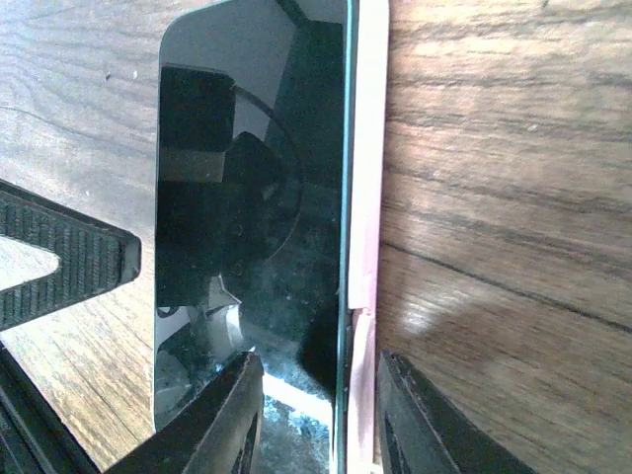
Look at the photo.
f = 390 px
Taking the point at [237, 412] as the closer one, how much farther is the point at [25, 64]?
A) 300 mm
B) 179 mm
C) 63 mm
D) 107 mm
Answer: B)
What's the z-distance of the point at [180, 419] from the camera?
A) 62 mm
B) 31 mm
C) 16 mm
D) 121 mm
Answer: A)
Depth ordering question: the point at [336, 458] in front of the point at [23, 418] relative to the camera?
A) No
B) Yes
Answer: B)
